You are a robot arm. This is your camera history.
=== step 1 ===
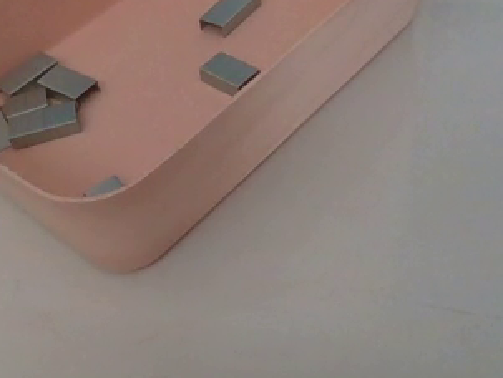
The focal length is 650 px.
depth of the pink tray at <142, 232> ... 18.1 centimetres
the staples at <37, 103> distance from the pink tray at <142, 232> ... 9.6 centimetres
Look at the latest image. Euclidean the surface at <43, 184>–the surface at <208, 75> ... 7.4 centimetres
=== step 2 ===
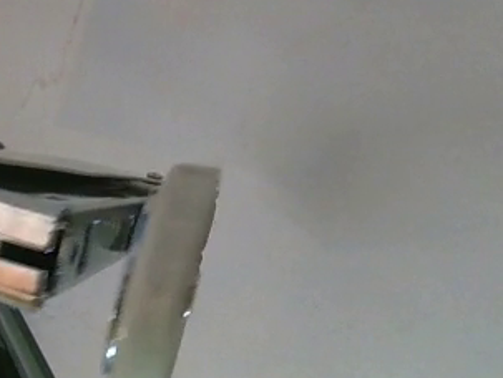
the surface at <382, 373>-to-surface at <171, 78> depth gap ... 12.4 centimetres
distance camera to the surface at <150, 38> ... 35.4 centimetres
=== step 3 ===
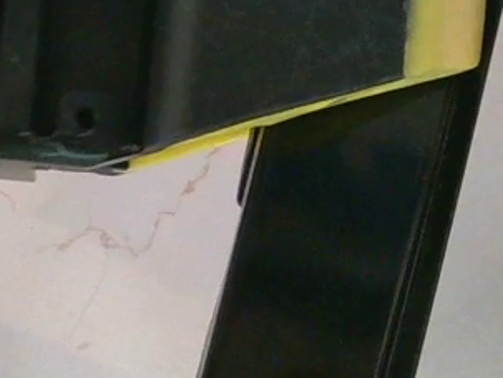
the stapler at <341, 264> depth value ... 10.4 centimetres
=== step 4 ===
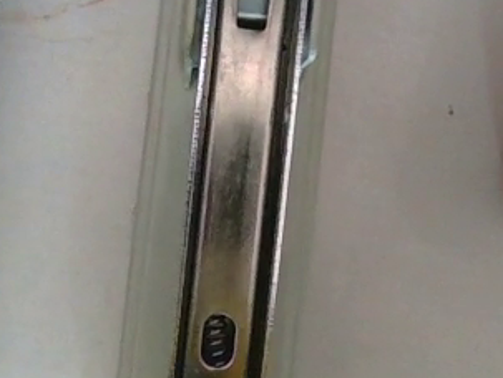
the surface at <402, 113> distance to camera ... 13.3 centimetres
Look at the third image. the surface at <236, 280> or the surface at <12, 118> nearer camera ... the surface at <12, 118>
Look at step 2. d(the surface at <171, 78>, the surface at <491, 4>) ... 17.0 centimetres
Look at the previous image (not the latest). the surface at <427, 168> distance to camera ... 10.6 centimetres
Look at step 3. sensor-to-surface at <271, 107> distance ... 8.4 centimetres
